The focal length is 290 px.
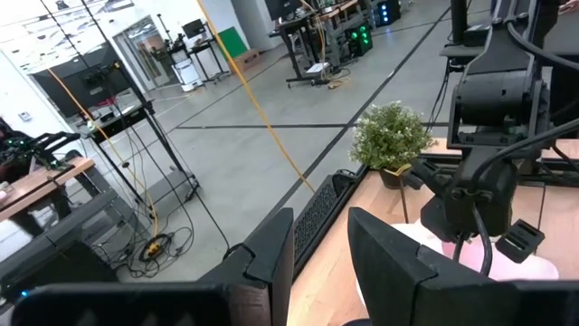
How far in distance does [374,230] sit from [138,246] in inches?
113.80

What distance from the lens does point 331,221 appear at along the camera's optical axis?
732mm

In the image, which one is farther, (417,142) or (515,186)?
(417,142)

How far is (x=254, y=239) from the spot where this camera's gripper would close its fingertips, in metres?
0.037

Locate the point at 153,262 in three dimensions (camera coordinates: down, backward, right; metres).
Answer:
(0.760, -2.305, -1.100)

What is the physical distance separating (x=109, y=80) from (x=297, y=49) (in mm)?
3220

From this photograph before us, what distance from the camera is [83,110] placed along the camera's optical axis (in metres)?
2.309

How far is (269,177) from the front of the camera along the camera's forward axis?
2781 millimetres

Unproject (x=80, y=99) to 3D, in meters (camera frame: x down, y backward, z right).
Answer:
(-0.533, -2.303, -1.686)

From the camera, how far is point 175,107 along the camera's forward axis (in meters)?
6.089

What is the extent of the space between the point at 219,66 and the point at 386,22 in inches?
142.50

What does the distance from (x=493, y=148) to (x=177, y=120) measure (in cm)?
576.6

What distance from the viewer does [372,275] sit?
0.083 m

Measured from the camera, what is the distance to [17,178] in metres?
2.391

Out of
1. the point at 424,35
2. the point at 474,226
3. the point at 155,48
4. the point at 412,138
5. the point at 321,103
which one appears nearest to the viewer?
the point at 474,226

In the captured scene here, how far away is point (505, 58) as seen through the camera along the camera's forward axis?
310 millimetres

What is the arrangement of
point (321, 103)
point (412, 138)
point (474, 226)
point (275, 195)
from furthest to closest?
point (321, 103) → point (275, 195) → point (412, 138) → point (474, 226)

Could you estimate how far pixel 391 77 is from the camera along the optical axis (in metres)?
3.775

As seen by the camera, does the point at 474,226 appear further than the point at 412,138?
No

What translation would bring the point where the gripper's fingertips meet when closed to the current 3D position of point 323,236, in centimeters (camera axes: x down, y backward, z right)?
(15.1, -59.5, 6.5)

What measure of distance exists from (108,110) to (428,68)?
353.4 cm

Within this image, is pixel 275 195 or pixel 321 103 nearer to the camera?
pixel 275 195

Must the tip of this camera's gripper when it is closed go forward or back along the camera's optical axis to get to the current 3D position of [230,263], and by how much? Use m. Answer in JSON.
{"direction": "back", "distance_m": 0.044}

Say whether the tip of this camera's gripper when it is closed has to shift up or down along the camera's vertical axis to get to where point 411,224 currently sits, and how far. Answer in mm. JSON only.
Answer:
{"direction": "down", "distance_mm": 105}

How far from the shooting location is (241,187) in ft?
9.178

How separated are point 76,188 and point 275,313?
3.028 metres

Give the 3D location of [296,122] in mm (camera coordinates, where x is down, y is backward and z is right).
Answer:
(-540, -3647, 52)
